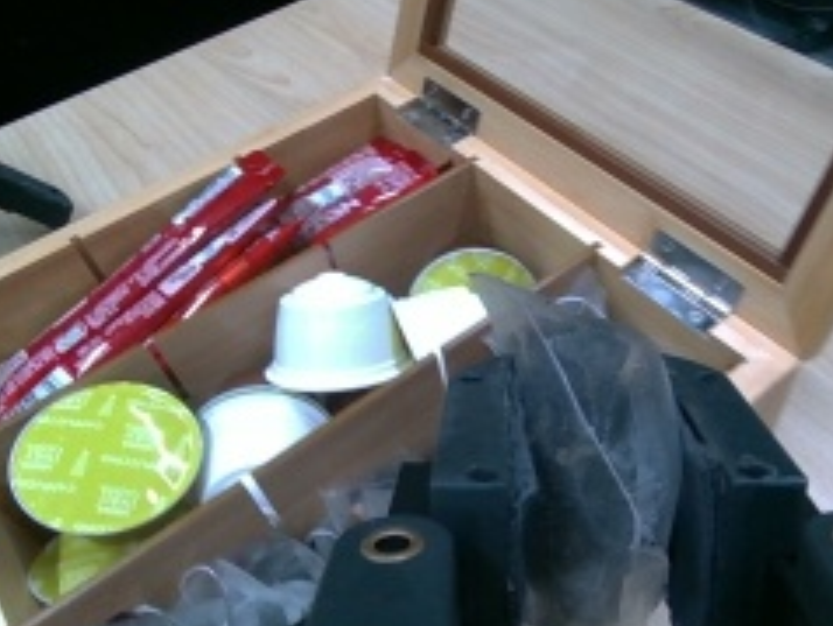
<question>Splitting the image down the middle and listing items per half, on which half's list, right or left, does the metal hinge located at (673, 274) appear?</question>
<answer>Right.</answer>
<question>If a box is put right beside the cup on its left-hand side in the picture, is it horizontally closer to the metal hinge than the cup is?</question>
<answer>No.</answer>
